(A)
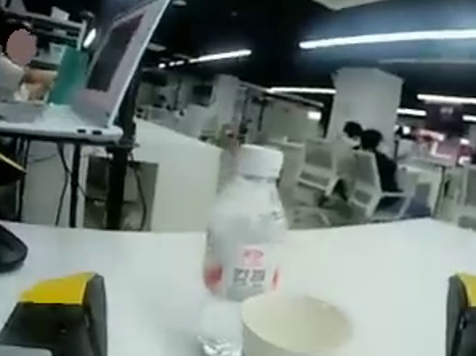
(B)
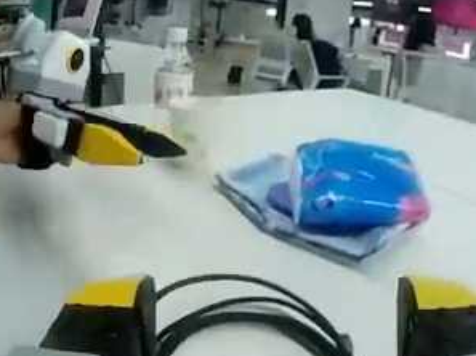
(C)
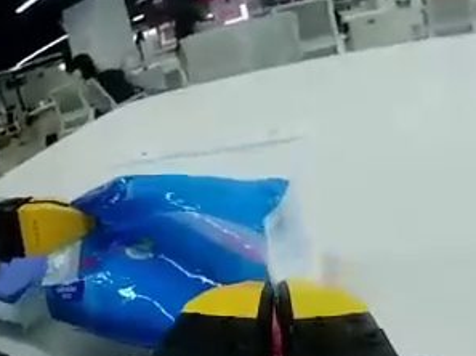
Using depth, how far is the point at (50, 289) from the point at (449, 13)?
It's about 3051 millimetres.
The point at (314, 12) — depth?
Its depth is about 1979 millimetres.
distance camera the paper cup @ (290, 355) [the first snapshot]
It's about 171 millimetres away.
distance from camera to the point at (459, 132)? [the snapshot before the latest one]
The depth is 757 millimetres.
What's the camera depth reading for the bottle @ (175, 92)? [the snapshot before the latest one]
Estimated at 467 millimetres.
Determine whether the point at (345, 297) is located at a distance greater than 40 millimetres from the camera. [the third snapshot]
yes
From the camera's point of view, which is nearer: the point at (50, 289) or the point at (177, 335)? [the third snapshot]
That would be the point at (177, 335).
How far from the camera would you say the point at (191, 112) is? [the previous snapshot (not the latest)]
It's roughly 411 millimetres from the lens.
